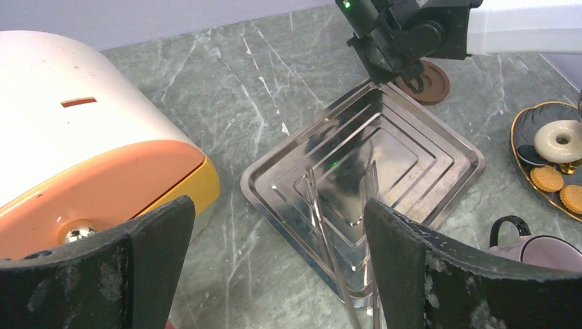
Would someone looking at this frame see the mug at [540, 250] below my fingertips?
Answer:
Yes.
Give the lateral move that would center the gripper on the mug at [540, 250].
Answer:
31.7cm right.
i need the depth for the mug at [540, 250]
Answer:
Approximately 36.5cm.
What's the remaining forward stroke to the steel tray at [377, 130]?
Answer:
Approximately 29.7cm.
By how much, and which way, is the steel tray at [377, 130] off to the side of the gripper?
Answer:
15.5cm right.
